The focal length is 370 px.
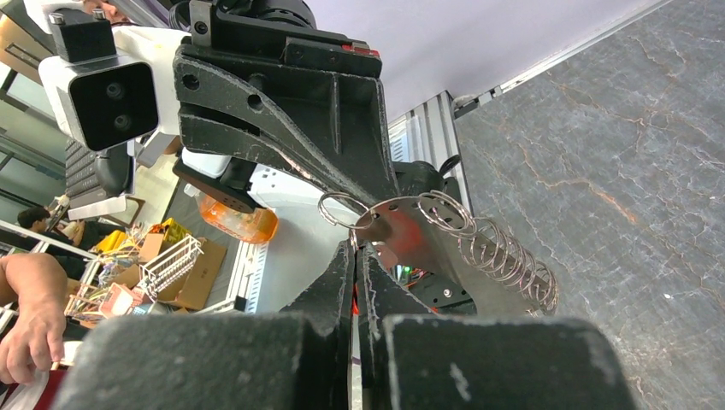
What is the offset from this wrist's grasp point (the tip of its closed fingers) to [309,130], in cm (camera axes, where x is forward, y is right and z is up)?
(2.5, -2.2, 5.3)

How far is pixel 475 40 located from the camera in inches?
24.06

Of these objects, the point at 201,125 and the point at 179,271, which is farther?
the point at 179,271

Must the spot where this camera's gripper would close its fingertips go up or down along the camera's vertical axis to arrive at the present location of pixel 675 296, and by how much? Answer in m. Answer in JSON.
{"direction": "down", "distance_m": 0.065}

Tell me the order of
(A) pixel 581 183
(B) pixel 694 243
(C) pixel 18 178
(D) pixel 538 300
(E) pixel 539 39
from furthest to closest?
(C) pixel 18 178 → (E) pixel 539 39 → (A) pixel 581 183 → (B) pixel 694 243 → (D) pixel 538 300

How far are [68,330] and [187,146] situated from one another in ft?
2.696

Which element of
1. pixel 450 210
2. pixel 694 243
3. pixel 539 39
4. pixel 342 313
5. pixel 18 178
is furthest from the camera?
pixel 18 178

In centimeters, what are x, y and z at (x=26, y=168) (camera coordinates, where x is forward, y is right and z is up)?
(394.8, -360.7, 40.6)

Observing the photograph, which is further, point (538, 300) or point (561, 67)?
point (561, 67)

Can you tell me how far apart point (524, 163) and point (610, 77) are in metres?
0.154

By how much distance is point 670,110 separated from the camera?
1.348ft

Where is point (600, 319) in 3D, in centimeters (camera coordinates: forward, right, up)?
(35.8, 23.4, -11.0)

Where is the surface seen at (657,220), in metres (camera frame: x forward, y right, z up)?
(0.367, 0.298, -0.015)

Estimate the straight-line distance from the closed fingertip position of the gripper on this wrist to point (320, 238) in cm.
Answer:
57.0

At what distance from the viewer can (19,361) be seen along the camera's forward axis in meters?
0.637

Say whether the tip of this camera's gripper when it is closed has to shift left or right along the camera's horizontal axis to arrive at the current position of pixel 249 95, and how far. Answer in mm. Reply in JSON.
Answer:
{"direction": "left", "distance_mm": 49}

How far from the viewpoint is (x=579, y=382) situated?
30mm

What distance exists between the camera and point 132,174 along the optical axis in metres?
0.484

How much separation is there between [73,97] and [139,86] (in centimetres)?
3.1

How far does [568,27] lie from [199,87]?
0.626 metres

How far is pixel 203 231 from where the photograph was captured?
3118 mm

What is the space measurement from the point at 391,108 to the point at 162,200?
4.245 meters

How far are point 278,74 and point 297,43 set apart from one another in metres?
0.018

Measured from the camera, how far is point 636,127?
1.401ft

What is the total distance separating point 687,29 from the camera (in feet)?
1.463

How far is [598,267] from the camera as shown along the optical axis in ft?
1.251
